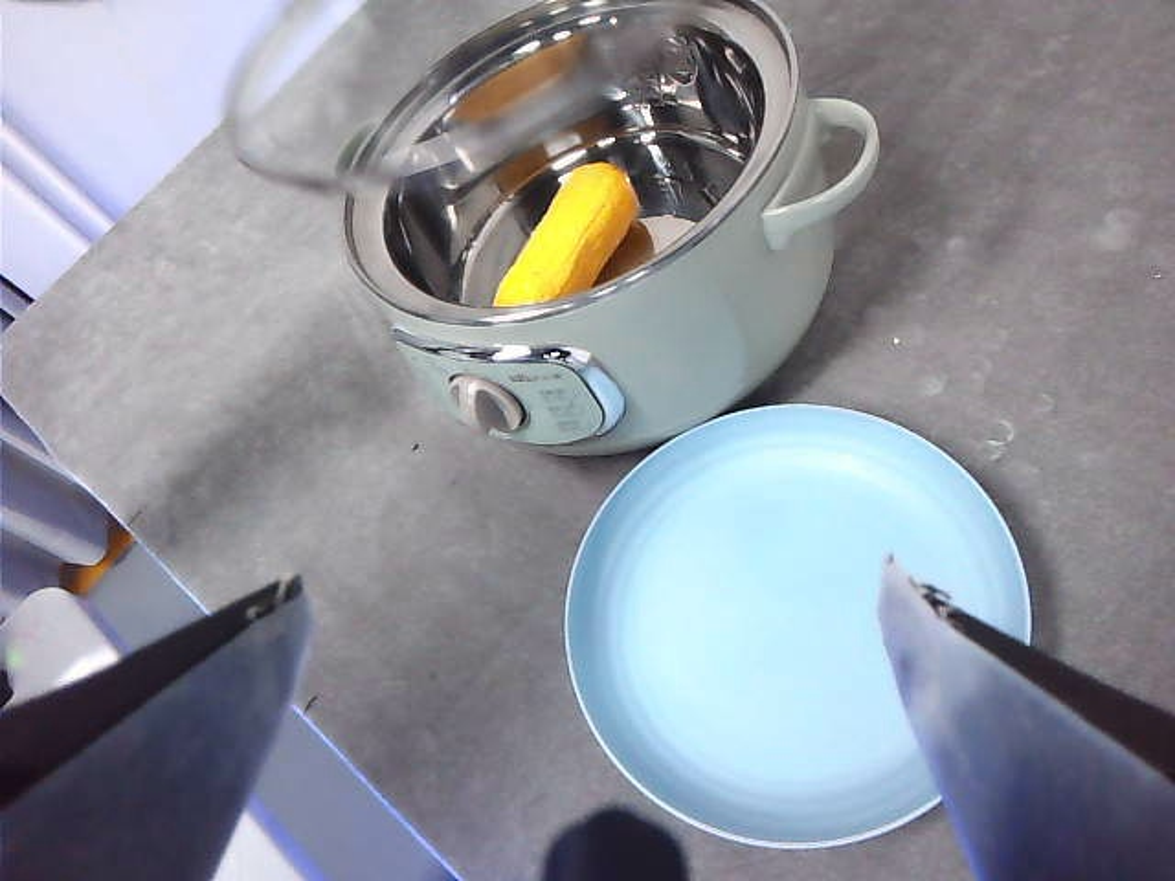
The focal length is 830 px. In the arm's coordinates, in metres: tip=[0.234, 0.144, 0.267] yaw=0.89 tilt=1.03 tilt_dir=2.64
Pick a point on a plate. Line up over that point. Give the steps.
Plate: at (731, 678)
Spot straight below the gripper: (770, 857)
Gap right in the image: about -0.011 m
Gap up in the image: about 0.075 m
Image right, in the arm's axes = (cos(yaw), sin(yaw)) = (cos(0.89), sin(0.89)) = (0.629, 0.777)
Image up, in the arm's axes = (-sin(yaw), cos(yaw)) = (-0.777, 0.629)
Move = gap right * image right + gap up * image up = -0.011 * (0.629, 0.777) + 0.075 * (-0.777, 0.629) = (-0.065, 0.039) m
Goal = tip + move = (0.234, 0.144) + (-0.065, 0.039) = (0.169, 0.183) m
Distance to move = sqrt((-0.065)^2 + 0.039^2) = 0.076 m
Lined up to begin with (within 0.02 m)? 0.076 >= 0.02, so no
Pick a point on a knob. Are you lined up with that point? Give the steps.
Knob: at (487, 408)
Spot straight below the gripper: (770, 857)
Gap right in the image: about -0.106 m
Gap up in the image: about 0.188 m
Image right, in the arm's axes = (cos(yaw), sin(yaw)) = (cos(0.89), sin(0.89)) = (0.629, 0.777)
Image up, in the arm's axes = (-sin(yaw), cos(yaw)) = (-0.777, 0.629)
Move = gap right * image right + gap up * image up = -0.106 * (0.629, 0.777) + 0.188 * (-0.777, 0.629) = (-0.213, 0.036) m
Goal = tip + move = (0.234, 0.144) + (-0.213, 0.036) = (0.021, 0.180) m
Distance to move = sqrt((-0.213)^2 + 0.036^2) = 0.216 m
Lined up (within 0.02 m)? 0.216 >= 0.02, so no
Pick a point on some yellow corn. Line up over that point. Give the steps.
Yellow corn: at (590, 215)
Spot straight below the gripper: (770, 857)
Gap right in the image: about -0.054 m
Gap up in the image: about 0.301 m
Image right, in the arm's axes = (cos(yaw), sin(yaw)) = (cos(0.89), sin(0.89)) = (0.629, 0.777)
Image up, in the arm's axes = (-sin(yaw), cos(yaw)) = (-0.777, 0.629)
Move = gap right * image right + gap up * image up = -0.054 * (0.629, 0.777) + 0.301 * (-0.777, 0.629) = (-0.268, 0.147) m
Goal = tip + move = (0.234, 0.144) + (-0.268, 0.147) = (-0.034, 0.291) m
Distance to move = sqrt((-0.268)^2 + 0.147^2) = 0.306 m
Lined up to begin with (within 0.02 m)? 0.306 >= 0.02, so no
